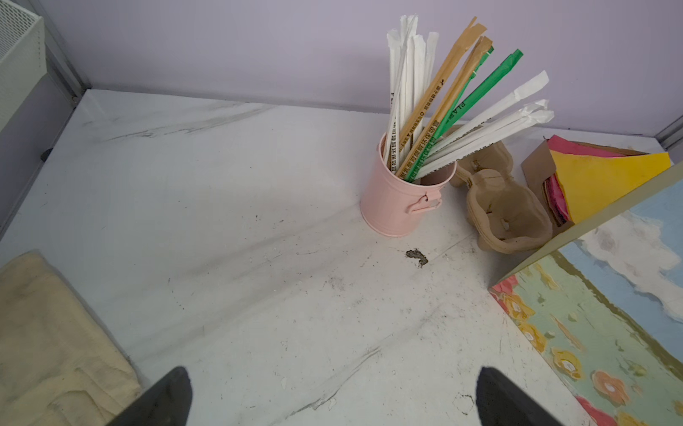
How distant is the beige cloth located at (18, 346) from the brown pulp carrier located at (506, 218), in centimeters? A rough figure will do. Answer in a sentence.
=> The vector from the brown pulp carrier located at (506, 218) to the beige cloth located at (18, 346) has a length of 61cm.
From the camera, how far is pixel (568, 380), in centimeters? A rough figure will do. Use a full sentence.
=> The distance from the camera to pixel (568, 380) comes out to 34cm.
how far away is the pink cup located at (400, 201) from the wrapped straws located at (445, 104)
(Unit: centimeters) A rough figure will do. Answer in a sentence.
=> The distance from the wrapped straws located at (445, 104) to the pink cup located at (400, 201) is 11cm.
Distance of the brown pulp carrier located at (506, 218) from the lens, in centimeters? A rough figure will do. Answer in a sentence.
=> The scene depth at the brown pulp carrier located at (506, 218) is 44cm.
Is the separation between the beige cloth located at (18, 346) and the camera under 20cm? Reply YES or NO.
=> NO.
